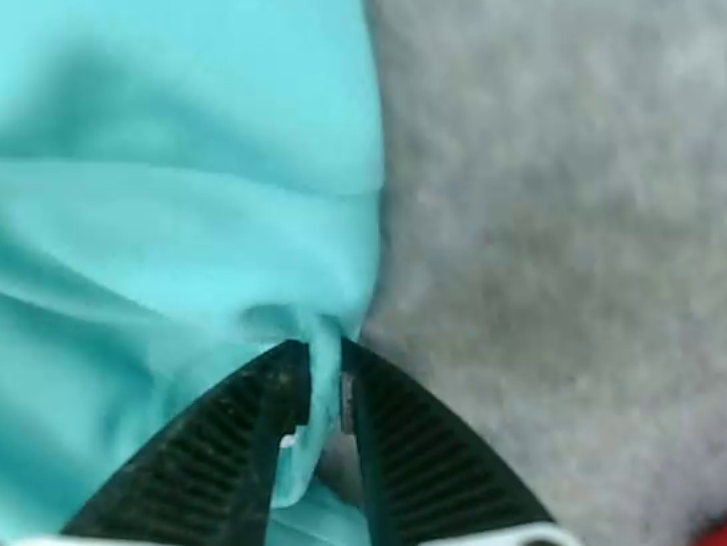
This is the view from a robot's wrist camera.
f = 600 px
| point column 487, row 52 z distance from camera (centimetres) | 9.1 |
| true distance point column 487, row 52 to point column 1, row 85 (centimetres) | 8.2 |
| 3D dist point column 480, row 497 to point column 629, row 481 (centimetres) | 7.6 |
| real distance point column 213, row 342 to point column 578, row 24 (centimetres) | 9.5 |
